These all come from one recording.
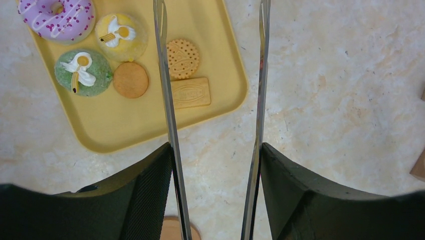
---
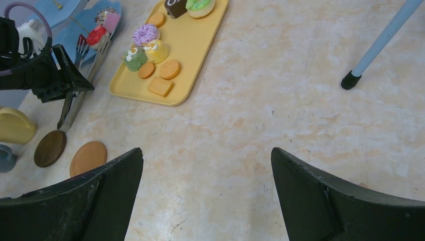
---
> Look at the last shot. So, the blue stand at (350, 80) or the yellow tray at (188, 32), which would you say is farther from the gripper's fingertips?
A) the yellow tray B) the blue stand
A
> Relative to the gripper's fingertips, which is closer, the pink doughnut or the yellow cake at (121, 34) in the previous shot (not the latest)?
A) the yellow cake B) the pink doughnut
A
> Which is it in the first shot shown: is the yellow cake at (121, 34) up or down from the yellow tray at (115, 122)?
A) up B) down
A
